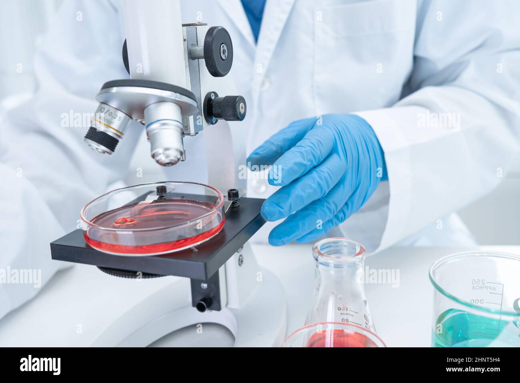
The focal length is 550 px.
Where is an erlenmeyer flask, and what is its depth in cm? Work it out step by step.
Position in the image: (339, 284)
Endpoints: (335, 238), (343, 322)
Span in the image = √((343 − 335)² + (322 − 238)²) = 84 px
Physical span ≈ 4.9 cm
Distance from the camera = focal length × physical span / span in the image = 550 × 4.9 / 84 = 32.1 cm
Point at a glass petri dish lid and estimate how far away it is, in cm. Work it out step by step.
Position in the image: (153, 218)
Endpoints: (82, 227), (223, 209)
Span in the image = √((223 − 82)² + (227 − 209)²) = 142 px
Physical span ≈ 9.3 cm
Distance from the camera = focal length × physical span / span in the image = 550 × 9.3 / 142 = 36.0 cm
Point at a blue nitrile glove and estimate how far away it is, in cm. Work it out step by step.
Position in the image: (319, 174)
Endpoints: (269, 242), (366, 121)
Span in the image = √((366 − 269)² + (242 − 121)²) = 155 px
Physical span ≈ 12.2 cm
Distance from the camera = focal length × physical span / span in the image = 550 × 12.2 / 155 = 43.3 cm
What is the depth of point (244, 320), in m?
0.391
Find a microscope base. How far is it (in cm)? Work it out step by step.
Position in the image: (182, 315)
Endpoints: (95, 340), (285, 310)
Span in the image = √((285 − 95)² + (340 − 310)²) = 192 px
Physical span ≈ 14.5 cm
Distance from the camera = focal length × physical span / span in the image = 550 × 14.5 / 192 = 41.5 cm
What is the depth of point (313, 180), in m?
0.400
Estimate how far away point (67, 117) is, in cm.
56.0
